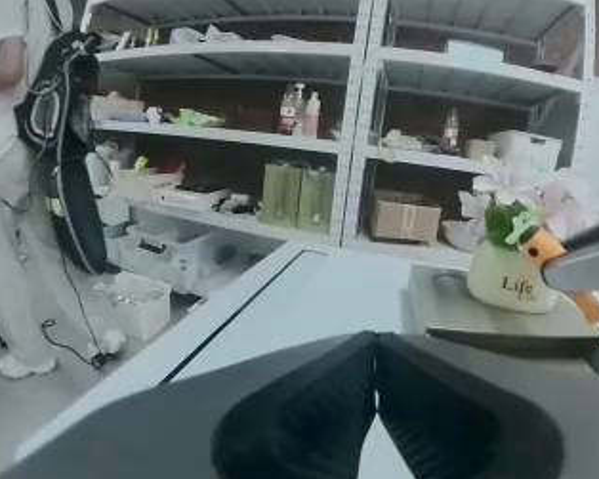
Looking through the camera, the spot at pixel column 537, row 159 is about 0.87 metres away.
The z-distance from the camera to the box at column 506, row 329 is 0.27 metres.
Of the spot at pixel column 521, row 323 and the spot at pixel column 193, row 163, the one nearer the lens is the spot at pixel column 521, row 323.
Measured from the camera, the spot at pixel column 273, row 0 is 1.40 metres away.
